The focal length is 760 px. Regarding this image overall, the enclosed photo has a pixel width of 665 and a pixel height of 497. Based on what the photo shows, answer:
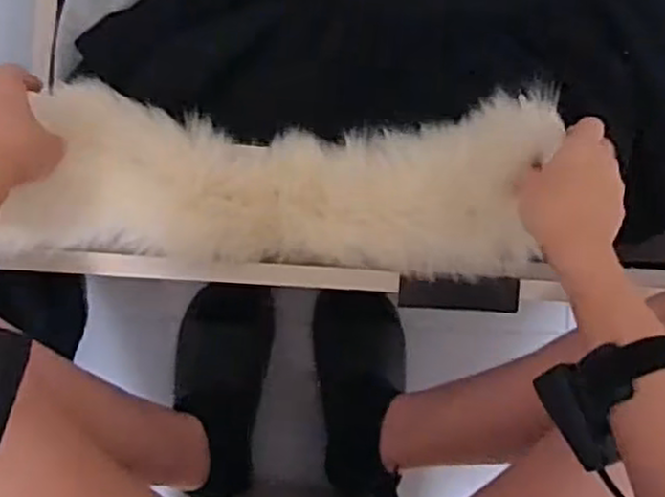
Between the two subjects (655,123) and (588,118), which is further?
(655,123)

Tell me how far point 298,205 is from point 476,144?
0.155m

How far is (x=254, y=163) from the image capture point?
62.2 cm

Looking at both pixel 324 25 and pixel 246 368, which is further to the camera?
pixel 246 368

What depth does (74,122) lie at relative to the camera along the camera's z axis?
56.0cm

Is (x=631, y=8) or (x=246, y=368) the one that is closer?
(x=631, y=8)

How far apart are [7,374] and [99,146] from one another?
200mm

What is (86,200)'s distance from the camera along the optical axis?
57.9cm

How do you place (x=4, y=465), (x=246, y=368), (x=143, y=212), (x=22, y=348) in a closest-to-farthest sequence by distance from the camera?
(x=22, y=348) → (x=4, y=465) → (x=143, y=212) → (x=246, y=368)

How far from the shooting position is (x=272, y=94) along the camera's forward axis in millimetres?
647

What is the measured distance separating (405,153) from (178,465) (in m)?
0.361

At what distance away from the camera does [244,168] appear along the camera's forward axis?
61.4cm

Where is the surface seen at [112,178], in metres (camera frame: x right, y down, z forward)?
(-0.169, -0.054, 0.588)

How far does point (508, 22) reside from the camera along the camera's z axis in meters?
0.680

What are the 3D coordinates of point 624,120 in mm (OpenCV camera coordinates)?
(260, -114, 665)

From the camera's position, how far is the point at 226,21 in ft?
2.123

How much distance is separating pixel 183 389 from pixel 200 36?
38.7cm

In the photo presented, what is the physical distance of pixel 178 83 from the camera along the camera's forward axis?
63.2 centimetres

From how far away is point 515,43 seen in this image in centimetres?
67.9

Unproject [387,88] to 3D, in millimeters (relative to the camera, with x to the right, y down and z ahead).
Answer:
(49, -140, 659)

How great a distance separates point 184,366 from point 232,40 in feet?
1.203

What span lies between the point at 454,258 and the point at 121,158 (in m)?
0.278

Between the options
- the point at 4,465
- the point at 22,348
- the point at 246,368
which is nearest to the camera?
the point at 22,348
